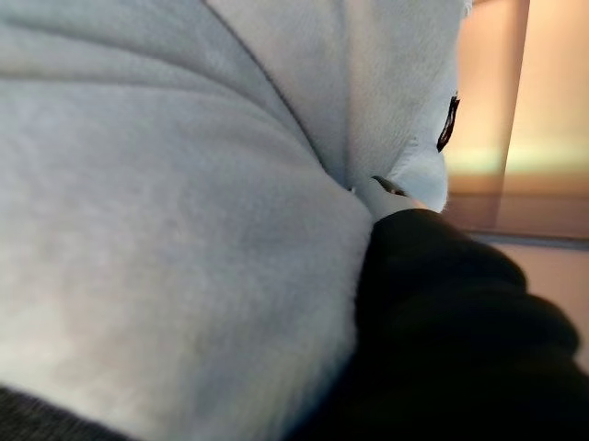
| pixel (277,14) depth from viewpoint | 3 inches |
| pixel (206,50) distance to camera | 3 inches |
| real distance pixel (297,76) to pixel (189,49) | 1 inch |
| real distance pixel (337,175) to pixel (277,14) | 2 inches |
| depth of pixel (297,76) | 3 inches |
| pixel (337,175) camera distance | 4 inches |
